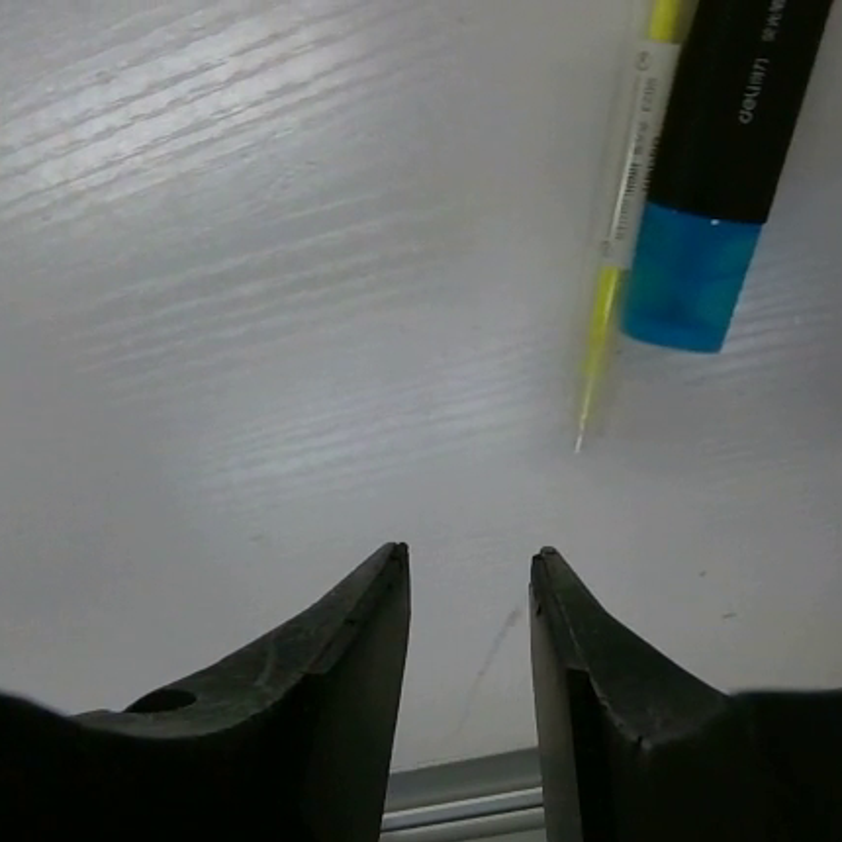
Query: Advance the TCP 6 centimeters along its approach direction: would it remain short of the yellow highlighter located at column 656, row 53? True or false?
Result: True
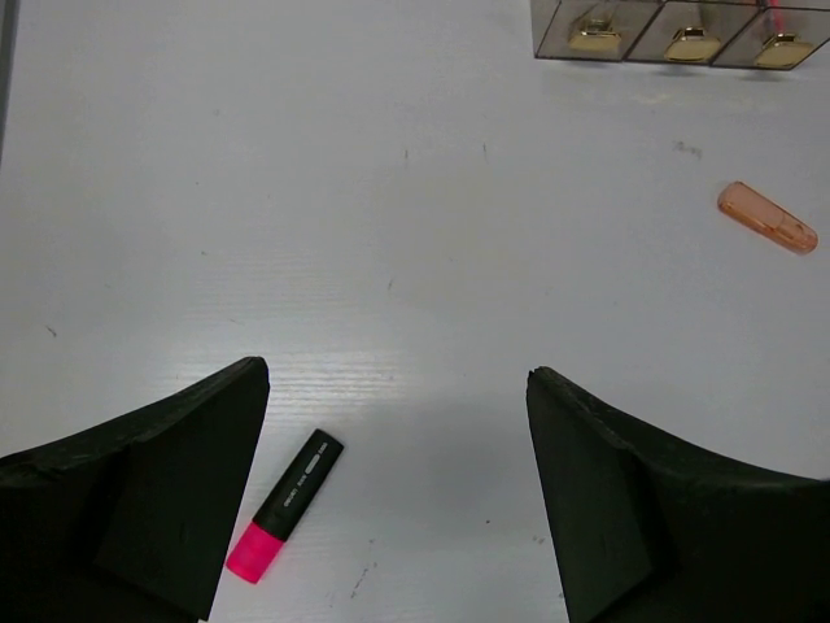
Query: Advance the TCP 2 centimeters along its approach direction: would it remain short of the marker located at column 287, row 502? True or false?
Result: True
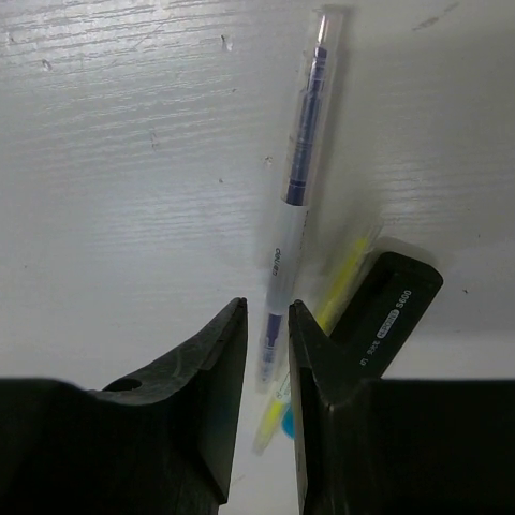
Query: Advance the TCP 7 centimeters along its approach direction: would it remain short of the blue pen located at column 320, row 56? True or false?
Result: False
